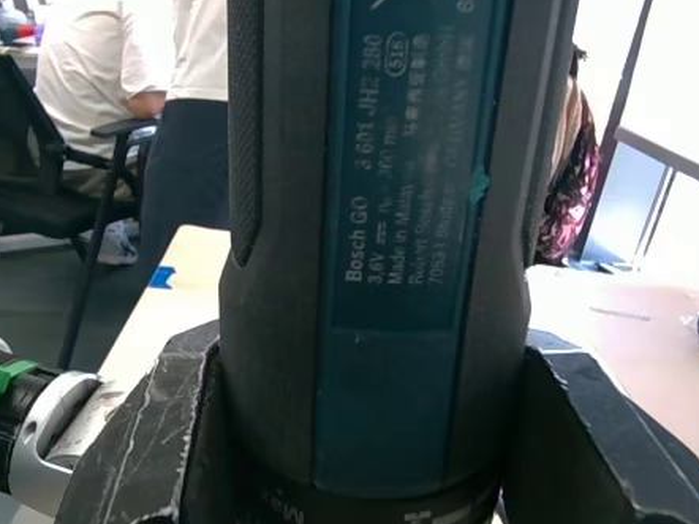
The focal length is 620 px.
is the surface at [484, 314] further away than 0.14 m from cam
[1] Yes
[2] No
Answer: 2
is the surface at [236, 65] further away than 0.1 m from cam
[1] No
[2] Yes
Answer: 1
Distance from camera to the surface at [334, 352]: does it exceed 0.09 m?
[1] Yes
[2] No
Answer: 2
I'd like the distance from the camera to the surface at [465, 469].
[1] 0.07 m
[2] 0.03 m
[3] 0.02 m
[4] 0.04 m
Answer: 1
